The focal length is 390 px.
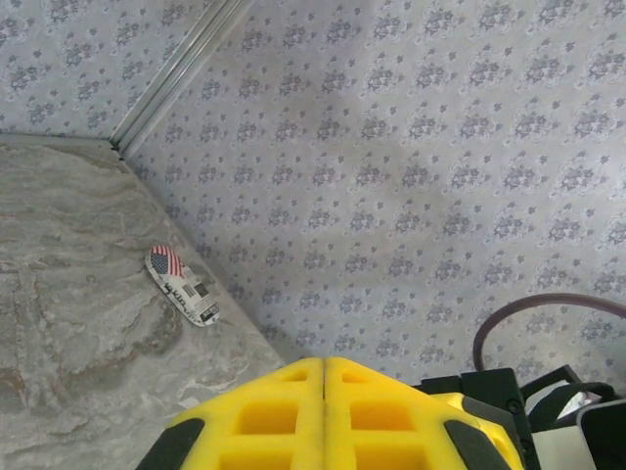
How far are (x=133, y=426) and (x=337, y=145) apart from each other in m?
0.556

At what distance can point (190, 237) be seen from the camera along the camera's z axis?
0.872m

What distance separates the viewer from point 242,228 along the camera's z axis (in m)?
0.828

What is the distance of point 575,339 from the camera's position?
2.218 feet

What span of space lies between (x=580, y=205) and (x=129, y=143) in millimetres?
905

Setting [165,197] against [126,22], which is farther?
[165,197]

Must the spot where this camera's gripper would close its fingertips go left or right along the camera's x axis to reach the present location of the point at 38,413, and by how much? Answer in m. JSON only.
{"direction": "left", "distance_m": 0.300}

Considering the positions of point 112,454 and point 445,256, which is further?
point 445,256

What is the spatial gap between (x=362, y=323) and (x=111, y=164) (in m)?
0.598

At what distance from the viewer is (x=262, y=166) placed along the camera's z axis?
2.592 ft

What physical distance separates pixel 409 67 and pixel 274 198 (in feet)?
1.164

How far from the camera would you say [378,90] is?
0.696m

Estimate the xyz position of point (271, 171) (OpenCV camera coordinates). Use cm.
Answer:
(-9.5, -13.0, 78.6)

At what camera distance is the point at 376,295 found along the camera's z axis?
76.7cm

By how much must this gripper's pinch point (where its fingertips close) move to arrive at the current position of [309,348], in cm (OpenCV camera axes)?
(-1.9, 20.8, 73.7)

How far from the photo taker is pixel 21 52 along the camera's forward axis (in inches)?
21.52

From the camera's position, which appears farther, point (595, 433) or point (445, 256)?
point (445, 256)

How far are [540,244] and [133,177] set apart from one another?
2.593 feet

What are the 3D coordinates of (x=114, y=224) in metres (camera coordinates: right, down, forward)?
(-0.354, -0.019, 0.667)

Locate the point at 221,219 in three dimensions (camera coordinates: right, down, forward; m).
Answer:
(-0.210, -0.035, 0.840)

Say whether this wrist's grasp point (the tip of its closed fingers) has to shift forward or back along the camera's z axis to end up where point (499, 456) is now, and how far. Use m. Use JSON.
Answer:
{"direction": "back", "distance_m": 0.038}

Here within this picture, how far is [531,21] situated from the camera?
60.6 cm

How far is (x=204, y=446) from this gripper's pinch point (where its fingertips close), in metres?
0.041

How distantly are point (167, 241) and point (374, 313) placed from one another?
431 millimetres

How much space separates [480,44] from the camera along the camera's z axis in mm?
634

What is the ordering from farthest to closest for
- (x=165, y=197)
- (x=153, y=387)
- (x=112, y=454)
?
(x=165, y=197) → (x=153, y=387) → (x=112, y=454)

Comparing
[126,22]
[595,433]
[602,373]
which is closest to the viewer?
[595,433]
